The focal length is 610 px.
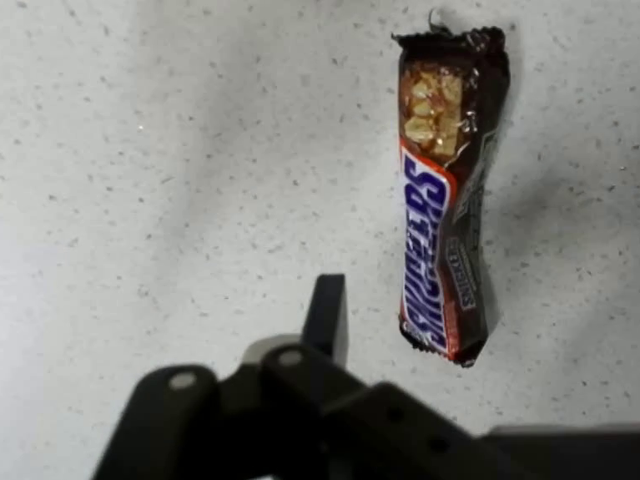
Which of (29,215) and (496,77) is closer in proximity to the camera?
(496,77)

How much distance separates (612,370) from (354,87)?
159 mm

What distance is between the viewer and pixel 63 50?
0.772 ft

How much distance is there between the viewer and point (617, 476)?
8.0 centimetres

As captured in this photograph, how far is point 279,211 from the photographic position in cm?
24.7

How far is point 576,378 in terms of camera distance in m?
0.252

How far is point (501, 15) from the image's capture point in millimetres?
187

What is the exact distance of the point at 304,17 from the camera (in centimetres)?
20.5

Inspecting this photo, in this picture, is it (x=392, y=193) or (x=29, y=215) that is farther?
(x=29, y=215)

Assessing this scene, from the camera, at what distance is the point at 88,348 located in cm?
31.8

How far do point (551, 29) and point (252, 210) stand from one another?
13.2cm

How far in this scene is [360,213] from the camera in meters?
0.238

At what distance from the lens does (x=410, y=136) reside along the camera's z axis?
194 millimetres

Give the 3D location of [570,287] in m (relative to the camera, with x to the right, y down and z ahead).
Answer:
(0.099, 0.019, 0.230)

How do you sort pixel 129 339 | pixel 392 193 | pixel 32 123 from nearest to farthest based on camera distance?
pixel 392 193 → pixel 32 123 → pixel 129 339

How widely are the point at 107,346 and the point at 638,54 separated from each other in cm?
26.7

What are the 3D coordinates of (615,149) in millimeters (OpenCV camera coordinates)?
(102, -31, 198)

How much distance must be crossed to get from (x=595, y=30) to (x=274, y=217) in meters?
0.137

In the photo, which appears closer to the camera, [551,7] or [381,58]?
[551,7]

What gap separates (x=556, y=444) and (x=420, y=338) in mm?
149

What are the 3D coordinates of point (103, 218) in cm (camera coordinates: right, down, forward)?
(-9.1, -0.9, 27.3)

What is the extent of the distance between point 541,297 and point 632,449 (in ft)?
0.516

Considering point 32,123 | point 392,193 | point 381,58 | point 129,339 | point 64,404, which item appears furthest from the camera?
point 64,404
